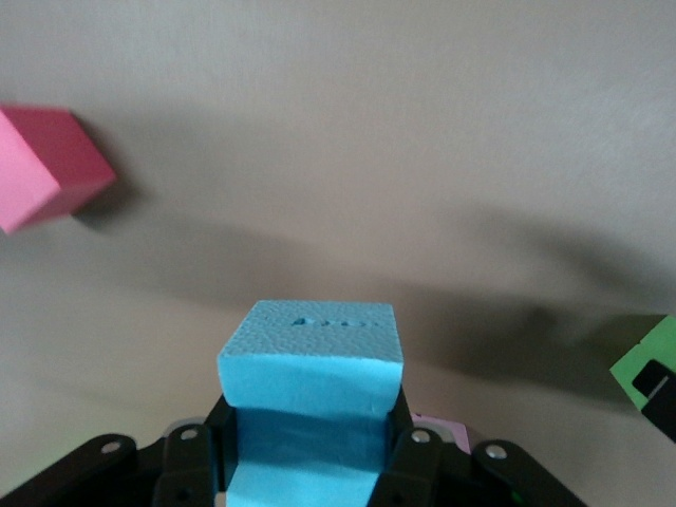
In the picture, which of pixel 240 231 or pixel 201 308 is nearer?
pixel 240 231

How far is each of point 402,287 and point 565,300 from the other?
0.398ft

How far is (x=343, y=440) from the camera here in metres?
0.132

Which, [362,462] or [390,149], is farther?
[390,149]

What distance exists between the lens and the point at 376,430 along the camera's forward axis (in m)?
0.130

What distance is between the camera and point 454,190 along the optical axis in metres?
0.291

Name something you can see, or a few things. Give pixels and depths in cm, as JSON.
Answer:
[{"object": "blue cube", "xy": [312, 348], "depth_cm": 13.2}]

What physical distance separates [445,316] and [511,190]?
0.106m

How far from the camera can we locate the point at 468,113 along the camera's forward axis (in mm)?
274

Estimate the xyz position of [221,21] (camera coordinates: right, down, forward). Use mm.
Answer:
(-81, -160, 275)

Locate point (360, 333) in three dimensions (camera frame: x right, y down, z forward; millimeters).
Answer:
(7, 27, 146)

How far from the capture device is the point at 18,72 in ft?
0.997

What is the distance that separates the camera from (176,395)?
377mm

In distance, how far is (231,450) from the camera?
13.1 cm

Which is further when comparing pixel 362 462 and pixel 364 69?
pixel 364 69

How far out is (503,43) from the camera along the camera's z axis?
0.259m

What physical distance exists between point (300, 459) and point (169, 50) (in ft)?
0.925

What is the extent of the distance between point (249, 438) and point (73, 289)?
304 mm
